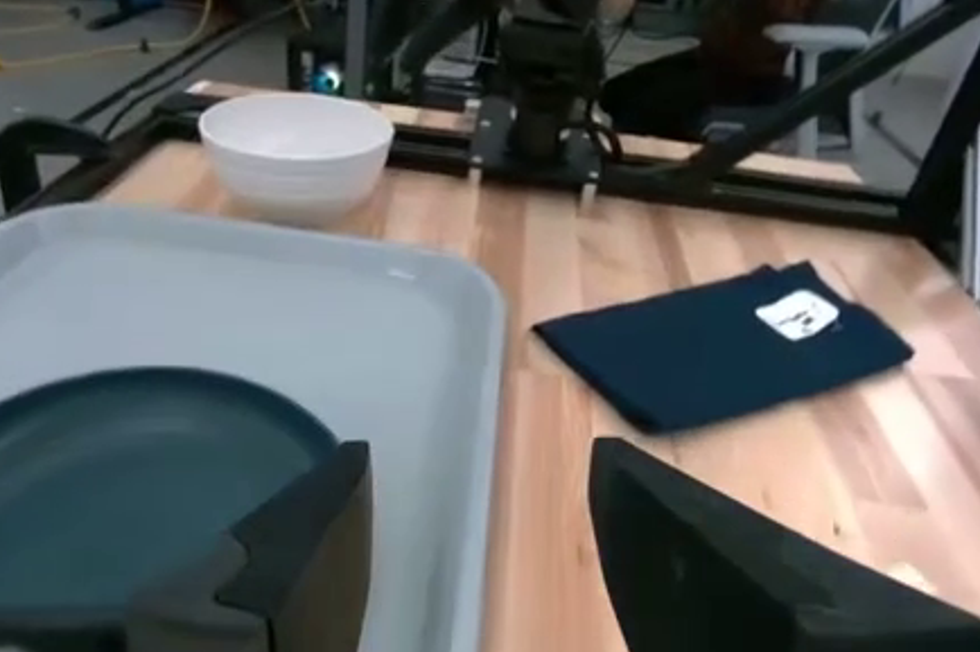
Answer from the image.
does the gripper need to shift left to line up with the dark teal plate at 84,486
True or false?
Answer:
True
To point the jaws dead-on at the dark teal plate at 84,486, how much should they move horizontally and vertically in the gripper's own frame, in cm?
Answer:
16.4 centimeters left; 11.8 centimeters down
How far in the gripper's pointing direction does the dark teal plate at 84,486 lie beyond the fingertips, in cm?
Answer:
19.2 centimeters
